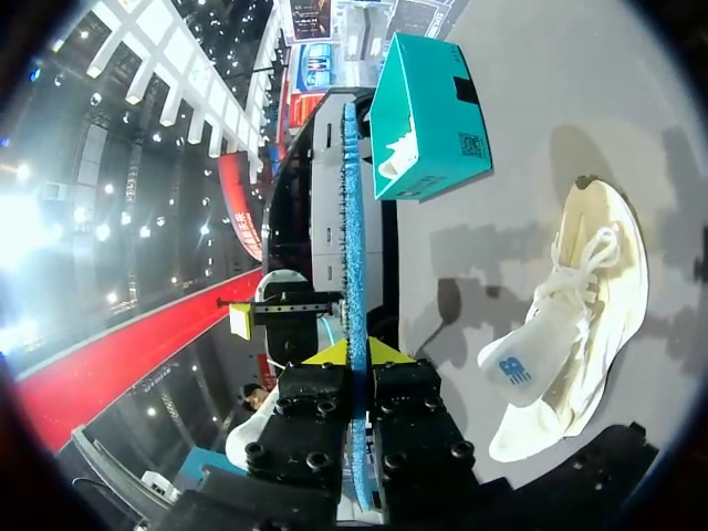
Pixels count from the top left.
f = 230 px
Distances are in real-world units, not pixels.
From pixel (199, 102) to pixel (187, 220) it is 11.1 feet.
Looking through the camera, pixel (199, 102) is about 14.2 feet away.
As far as I can tell, pixel (387, 254) is 8.9 feet from the camera.
The camera is separated from pixel (252, 185) by 18.3 feet.
Taking pixel (382, 311) as the reference, pixel (196, 314) is farther away by 7.1 feet.
In camera coordinates, pixel (176, 146) has a depth of 13.5 feet.
From the viewpoint of this photo, pixel (187, 220) is 15.8 feet away.
